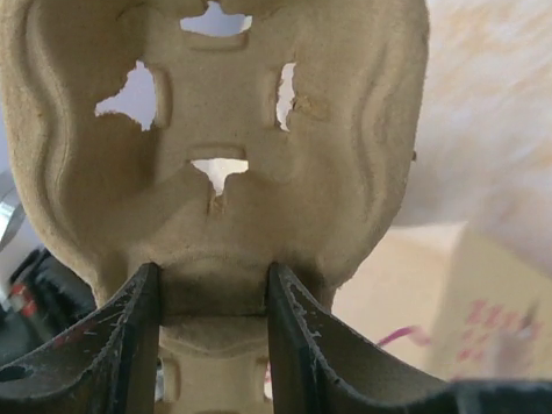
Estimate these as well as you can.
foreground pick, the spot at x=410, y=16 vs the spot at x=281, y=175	the spot at x=410, y=16
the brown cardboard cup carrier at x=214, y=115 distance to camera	160 millimeters
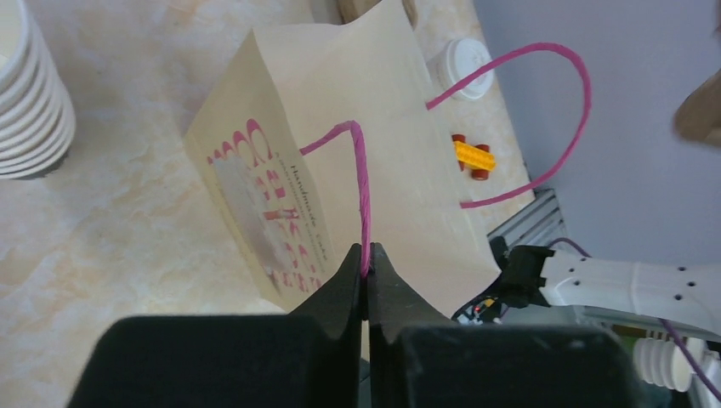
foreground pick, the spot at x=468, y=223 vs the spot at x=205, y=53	the spot at x=468, y=223
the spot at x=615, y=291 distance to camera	426 millimeters
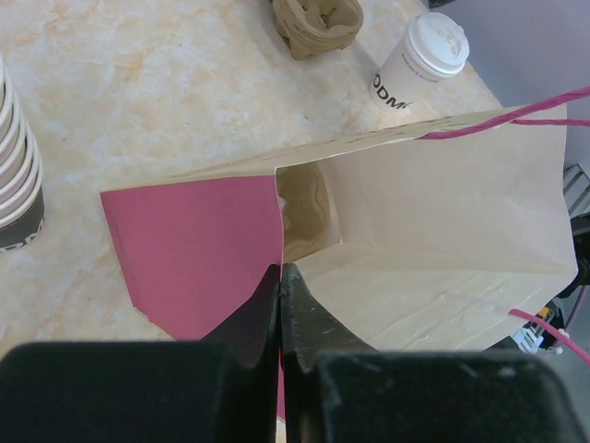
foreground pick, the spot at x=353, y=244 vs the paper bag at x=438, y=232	the paper bag at x=438, y=232
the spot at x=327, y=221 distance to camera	433 millimeters
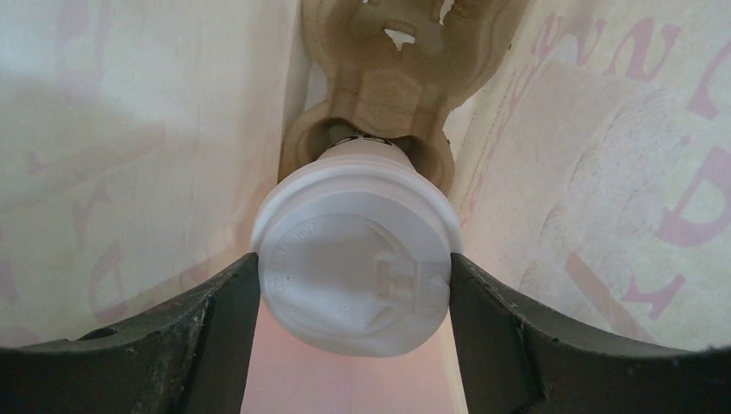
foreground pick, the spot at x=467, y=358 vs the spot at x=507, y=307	the spot at x=507, y=307
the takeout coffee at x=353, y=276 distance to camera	132 millimeters
